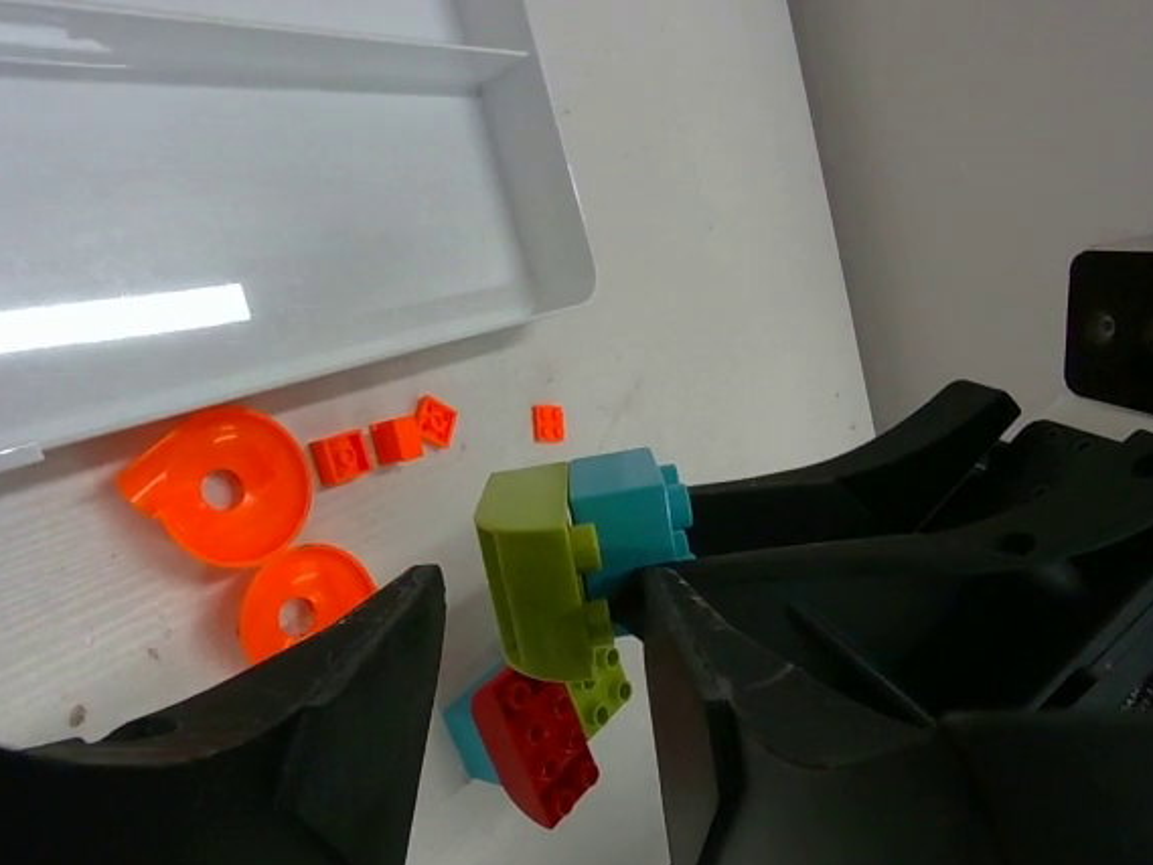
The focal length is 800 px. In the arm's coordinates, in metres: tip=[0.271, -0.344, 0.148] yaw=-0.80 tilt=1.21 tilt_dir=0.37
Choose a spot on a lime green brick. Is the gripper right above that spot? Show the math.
Lime green brick: at (535, 556)
Going straight down, the gripper lands at: (533, 584)
Offset right in the picture ≈ -0.004 m
Offset up in the picture ≈ 0.005 m
Picture right, in the arm's axes = (cos(yaw), sin(yaw)) = (cos(-0.80), sin(-0.80)) = (0.697, -0.717)
Picture up, in the arm's axes = (-sin(yaw), cos(yaw)) = (0.717, 0.697)
Move = offset right * picture right + offset up * picture up = -0.004 * (0.697, -0.717) + 0.005 * (0.717, 0.697) = (0.001, 0.006) m
New position = tip + move = (0.271, -0.344) + (0.001, 0.006) = (0.272, -0.338) m
Distance to move = sqrt(0.001^2 + 0.006^2) = 0.006 m
Lined up (within 0.02 m)? 0.006 < 0.02, so yes
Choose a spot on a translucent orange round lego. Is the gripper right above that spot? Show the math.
Translucent orange round lego: at (317, 578)
Going straight down, the gripper lands at: (533, 584)
Offset right in the picture ≈ 0.022 m (measured parallel to the ground, though from here the point appears left of the landing spot)
Offset up in the picture ≈ 0.007 m
Picture right, in the arm's axes = (cos(yaw), sin(yaw)) = (cos(-0.80), sin(-0.80)) = (0.697, -0.717)
Picture up, in the arm's axes = (-sin(yaw), cos(yaw)) = (0.717, 0.697)
Move = offset right * picture right + offset up * picture up = 0.022 * (0.697, -0.717) + 0.007 * (0.717, 0.697) = (0.020, -0.011) m
New position = tip + move = (0.271, -0.344) + (0.020, -0.011) = (0.291, -0.355) m
Distance to move = sqrt(0.020^2 + (-0.011)^2) = 0.023 m
Lined up (within 0.02 m)? 0.023 >= 0.02, so no
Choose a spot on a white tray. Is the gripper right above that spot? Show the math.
White tray: at (203, 211)
Going straight down, the gripper lands at: (533, 584)
Offset right in the picture ≈ -0.019 m
Offset up in the picture ≈ 0.121 m
Picture right, in the arm's axes = (cos(yaw), sin(yaw)) = (cos(-0.80), sin(-0.80)) = (0.697, -0.717)
Picture up, in the arm's axes = (-sin(yaw), cos(yaw)) = (0.717, 0.697)
Move = offset right * picture right + offset up * picture up = -0.019 * (0.697, -0.717) + 0.121 * (0.717, 0.697) = (0.074, 0.098) m
New position = tip + move = (0.271, -0.344) + (0.074, 0.098) = (0.345, -0.246) m
Distance to move = sqrt(0.074^2 + 0.098^2) = 0.123 m
Lined up (within 0.02 m)? 0.123 >= 0.02, so no
